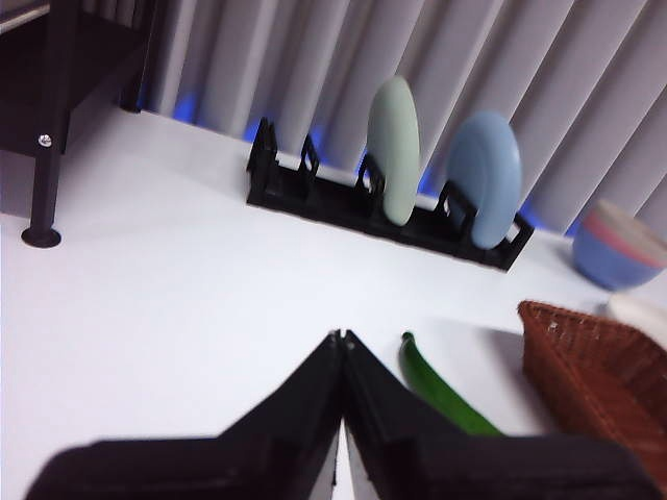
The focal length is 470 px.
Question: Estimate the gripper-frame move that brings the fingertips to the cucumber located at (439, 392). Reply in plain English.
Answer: 7.8cm to the right, 16.6cm down and 20.0cm forward.

